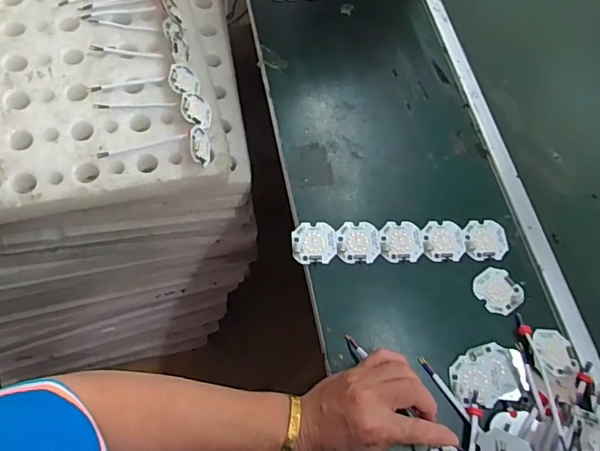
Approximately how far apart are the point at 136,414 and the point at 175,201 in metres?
0.334

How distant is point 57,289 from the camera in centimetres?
82.7

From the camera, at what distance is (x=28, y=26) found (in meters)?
0.668

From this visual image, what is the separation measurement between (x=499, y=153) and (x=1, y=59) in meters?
0.648

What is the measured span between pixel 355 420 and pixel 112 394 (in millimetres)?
190

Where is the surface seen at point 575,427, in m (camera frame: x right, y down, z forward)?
(0.255, 0.186, 0.451)

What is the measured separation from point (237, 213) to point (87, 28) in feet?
1.079

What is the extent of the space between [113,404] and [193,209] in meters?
0.355

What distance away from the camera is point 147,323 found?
3.363ft

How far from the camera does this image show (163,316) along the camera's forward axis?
1027 mm

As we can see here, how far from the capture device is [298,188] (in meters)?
0.554

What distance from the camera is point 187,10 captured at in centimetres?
72.5

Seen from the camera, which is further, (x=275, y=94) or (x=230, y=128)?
(x=230, y=128)

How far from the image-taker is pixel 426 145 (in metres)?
0.597

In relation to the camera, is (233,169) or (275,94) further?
(233,169)

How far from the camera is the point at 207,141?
2.021 feet

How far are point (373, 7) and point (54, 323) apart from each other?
79.0 centimetres

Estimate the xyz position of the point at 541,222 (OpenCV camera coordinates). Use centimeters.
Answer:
(28.1, -0.4, 56.7)

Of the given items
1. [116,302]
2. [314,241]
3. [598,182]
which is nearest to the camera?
[314,241]

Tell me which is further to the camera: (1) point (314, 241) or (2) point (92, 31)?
(2) point (92, 31)

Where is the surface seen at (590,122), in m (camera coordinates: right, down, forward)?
(0.863, -0.305, 1.448)

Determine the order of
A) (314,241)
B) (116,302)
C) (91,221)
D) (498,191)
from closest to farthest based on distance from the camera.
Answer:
(314,241) → (498,191) → (91,221) → (116,302)

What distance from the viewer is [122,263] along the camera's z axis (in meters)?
0.799
